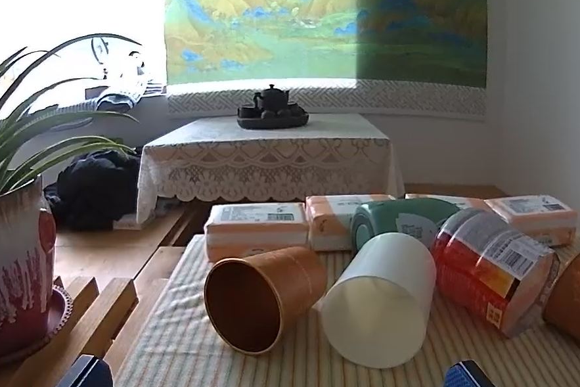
**teleop here, will the white cup fit between the pads at 0.04 m open? Write 1 for yes and 0 for no.**
0

**Looking at this photo, what's the depth of the white cup in m? Just the number.**
0.261

**For the log: distance between the white cup at (376,309) and the green canister at (416,217) in m? Just the number.**
0.141

